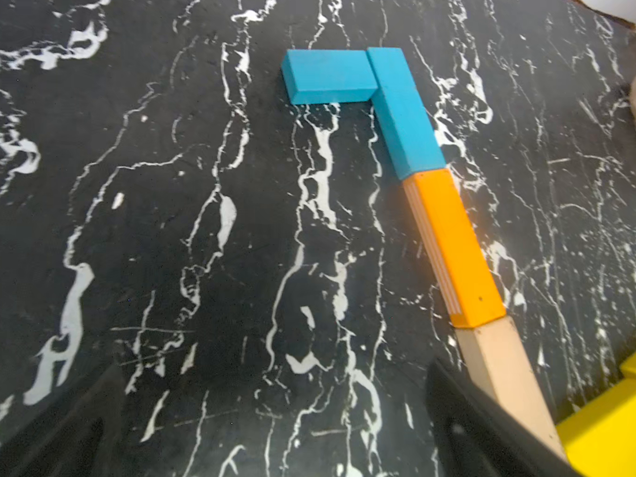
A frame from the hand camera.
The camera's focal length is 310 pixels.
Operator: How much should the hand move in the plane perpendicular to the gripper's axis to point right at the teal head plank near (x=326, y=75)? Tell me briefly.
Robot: Go 0.033 m right and 0.062 m up.
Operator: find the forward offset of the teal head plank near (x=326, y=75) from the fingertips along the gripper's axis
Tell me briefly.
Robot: About 0.150 m along the axis.
